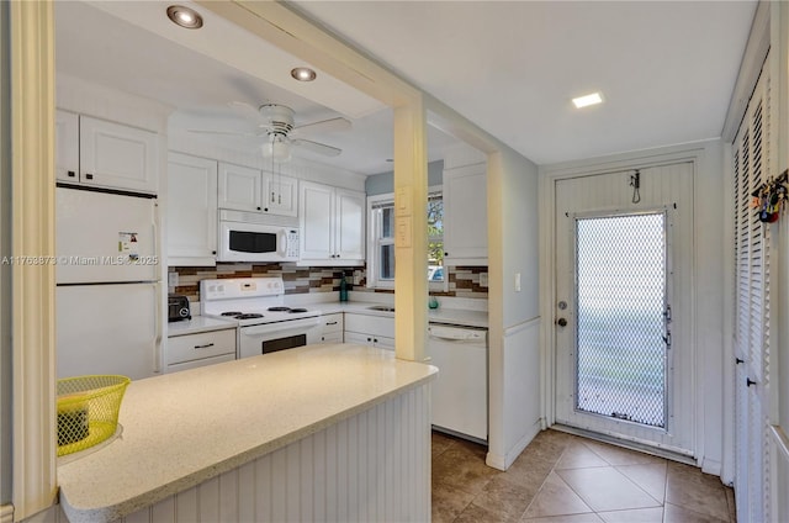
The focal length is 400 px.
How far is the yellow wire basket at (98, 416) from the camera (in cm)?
100.5
